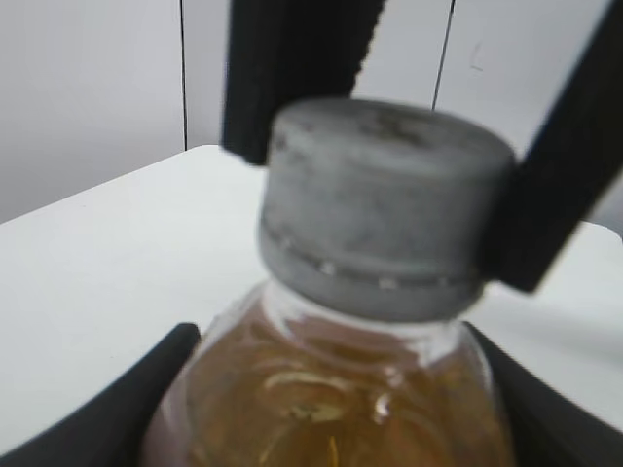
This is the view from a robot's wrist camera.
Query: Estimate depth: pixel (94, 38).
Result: 0.587 m.
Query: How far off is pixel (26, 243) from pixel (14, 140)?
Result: 0.199 m.
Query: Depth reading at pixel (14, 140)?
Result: 0.541 m.
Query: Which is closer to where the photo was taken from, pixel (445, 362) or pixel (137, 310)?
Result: Pixel (445, 362).
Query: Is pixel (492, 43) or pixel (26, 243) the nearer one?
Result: Pixel (26, 243).
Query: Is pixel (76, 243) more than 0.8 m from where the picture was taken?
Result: No.
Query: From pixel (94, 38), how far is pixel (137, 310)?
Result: 0.403 m.
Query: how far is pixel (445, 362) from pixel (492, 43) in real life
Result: 0.522 m.
